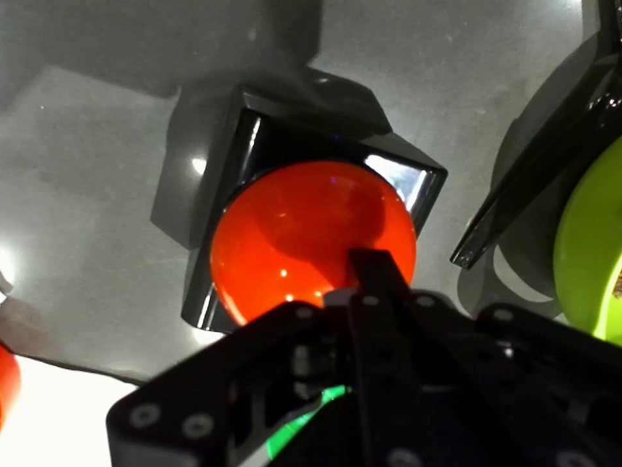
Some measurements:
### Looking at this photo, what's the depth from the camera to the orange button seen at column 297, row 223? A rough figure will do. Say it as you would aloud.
seventeen centimetres

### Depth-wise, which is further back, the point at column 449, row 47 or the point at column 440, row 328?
the point at column 449, row 47

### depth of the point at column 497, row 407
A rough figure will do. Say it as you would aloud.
eight centimetres

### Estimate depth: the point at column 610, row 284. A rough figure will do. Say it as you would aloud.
twenty-three centimetres

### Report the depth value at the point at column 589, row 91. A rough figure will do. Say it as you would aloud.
twenty-eight centimetres

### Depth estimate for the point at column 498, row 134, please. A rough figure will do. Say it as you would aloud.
twenty-nine centimetres

